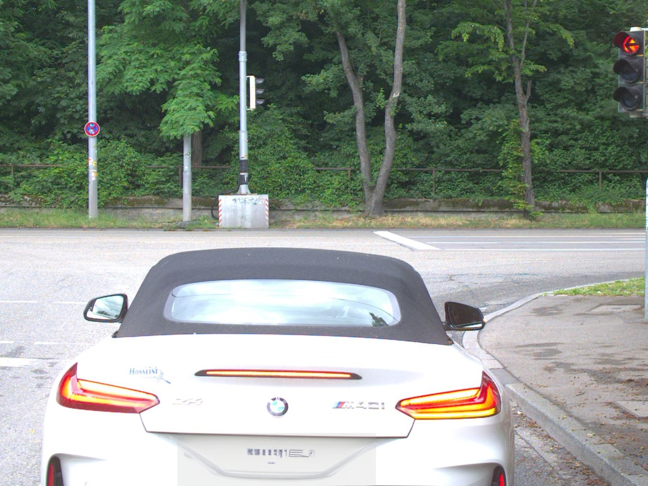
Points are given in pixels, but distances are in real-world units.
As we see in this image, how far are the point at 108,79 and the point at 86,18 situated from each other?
461 centimetres

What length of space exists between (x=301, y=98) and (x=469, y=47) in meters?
5.93

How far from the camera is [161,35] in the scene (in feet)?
136

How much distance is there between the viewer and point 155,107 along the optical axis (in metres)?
43.2

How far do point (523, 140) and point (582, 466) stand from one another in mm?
32508

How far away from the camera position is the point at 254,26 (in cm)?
4573

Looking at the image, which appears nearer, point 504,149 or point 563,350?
point 563,350

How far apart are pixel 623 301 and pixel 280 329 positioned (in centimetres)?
1348

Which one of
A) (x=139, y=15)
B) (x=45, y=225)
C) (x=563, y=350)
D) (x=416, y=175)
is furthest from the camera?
(x=139, y=15)

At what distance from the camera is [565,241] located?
33683 millimetres

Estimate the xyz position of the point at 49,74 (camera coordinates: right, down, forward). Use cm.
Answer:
(-832, -507, 4193)

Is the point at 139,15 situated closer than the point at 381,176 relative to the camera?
No

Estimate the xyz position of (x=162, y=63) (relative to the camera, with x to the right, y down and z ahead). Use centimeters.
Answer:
(-476, -524, 4080)

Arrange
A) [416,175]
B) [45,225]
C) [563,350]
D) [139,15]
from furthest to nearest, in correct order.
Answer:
[139,15] > [416,175] > [45,225] > [563,350]

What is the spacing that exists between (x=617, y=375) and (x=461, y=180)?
30.2m

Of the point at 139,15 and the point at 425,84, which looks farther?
the point at 139,15

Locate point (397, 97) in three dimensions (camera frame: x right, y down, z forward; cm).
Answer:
(235, -458, 4408)

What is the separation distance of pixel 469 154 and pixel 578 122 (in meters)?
3.41

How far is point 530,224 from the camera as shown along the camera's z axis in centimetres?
3975

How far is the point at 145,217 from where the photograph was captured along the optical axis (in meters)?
40.8

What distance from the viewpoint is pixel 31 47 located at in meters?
43.9

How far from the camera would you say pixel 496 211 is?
41111 mm

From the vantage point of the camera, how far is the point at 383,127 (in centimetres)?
4312
